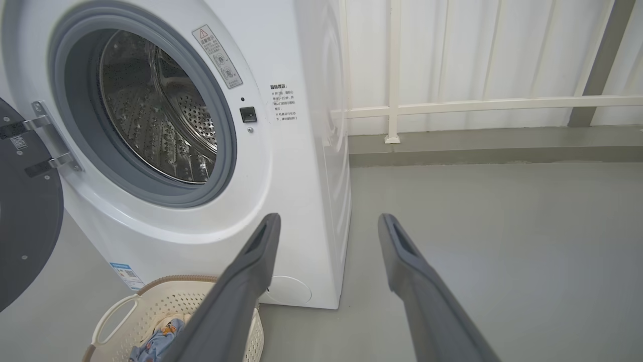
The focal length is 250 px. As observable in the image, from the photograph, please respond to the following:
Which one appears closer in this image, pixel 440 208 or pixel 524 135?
pixel 440 208

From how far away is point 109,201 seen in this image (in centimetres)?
50.6

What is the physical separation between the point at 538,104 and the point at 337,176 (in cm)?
103.0

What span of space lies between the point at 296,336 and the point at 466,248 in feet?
1.619

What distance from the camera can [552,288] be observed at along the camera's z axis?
1.745ft

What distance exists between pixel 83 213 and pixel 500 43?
4.654 ft

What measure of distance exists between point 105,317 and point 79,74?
0.434m

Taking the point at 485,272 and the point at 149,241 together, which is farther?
the point at 485,272

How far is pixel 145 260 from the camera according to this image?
56.2 centimetres

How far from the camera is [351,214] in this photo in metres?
0.843

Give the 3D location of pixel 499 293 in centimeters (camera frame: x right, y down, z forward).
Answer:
(40.0, 25.7, 54.5)

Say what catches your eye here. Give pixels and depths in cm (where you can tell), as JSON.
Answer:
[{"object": "white washing machine", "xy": [282, 210]}, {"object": "cream basket", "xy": [145, 307], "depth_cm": 51.0}]

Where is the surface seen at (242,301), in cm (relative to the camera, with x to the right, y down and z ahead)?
(-2.0, 3.2, 6.4)

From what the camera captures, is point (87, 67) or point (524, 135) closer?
point (87, 67)

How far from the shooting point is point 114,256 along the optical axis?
58.3 cm

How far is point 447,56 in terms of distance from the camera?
3.296 feet

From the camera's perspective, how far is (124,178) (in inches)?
18.53

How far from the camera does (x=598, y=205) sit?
733 millimetres
